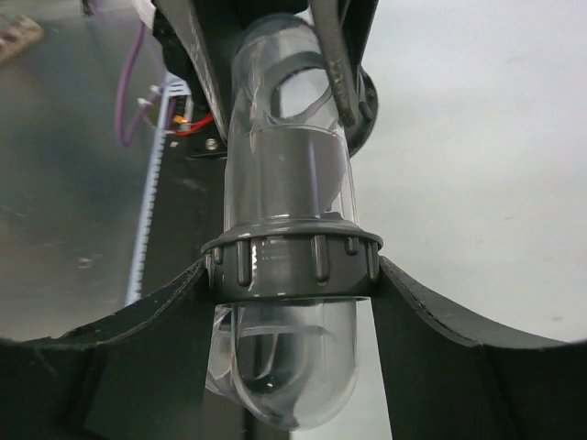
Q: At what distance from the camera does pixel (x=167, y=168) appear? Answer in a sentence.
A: Seen from the camera, pixel (x=167, y=168) lies at a depth of 45.0 cm.
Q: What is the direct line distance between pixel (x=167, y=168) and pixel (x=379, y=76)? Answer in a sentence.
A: A string stretched from pixel (x=167, y=168) to pixel (x=379, y=76) would measure 29.9 cm.
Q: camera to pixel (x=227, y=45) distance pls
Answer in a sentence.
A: From the viewpoint of this photo, pixel (x=227, y=45) is 17.6 cm away.
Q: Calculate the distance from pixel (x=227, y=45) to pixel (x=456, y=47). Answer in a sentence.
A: The distance from pixel (x=227, y=45) to pixel (x=456, y=47) is 42.8 cm.
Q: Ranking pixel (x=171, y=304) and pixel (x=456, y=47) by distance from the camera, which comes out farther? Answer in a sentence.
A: Comparing how far pixel (x=171, y=304) and pixel (x=456, y=47) are from the camera, the farther is pixel (x=456, y=47).
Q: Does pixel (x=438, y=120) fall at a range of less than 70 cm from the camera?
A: Yes.
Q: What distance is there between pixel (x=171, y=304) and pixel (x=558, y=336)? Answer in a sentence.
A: As the crow flies, pixel (x=171, y=304) to pixel (x=558, y=336) is 35.7 cm.
